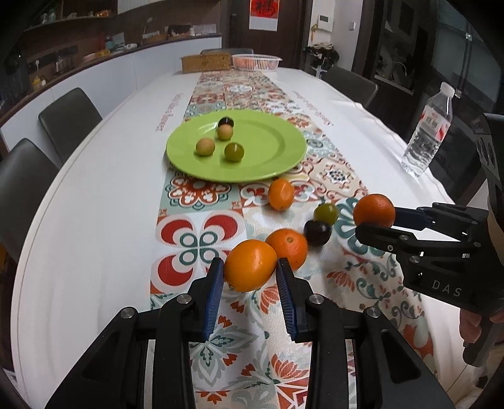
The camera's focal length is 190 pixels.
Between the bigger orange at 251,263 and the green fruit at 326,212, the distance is 4.7 inches.
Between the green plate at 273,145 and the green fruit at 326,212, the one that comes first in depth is the green fruit.
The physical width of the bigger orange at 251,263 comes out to 1.3 inches.
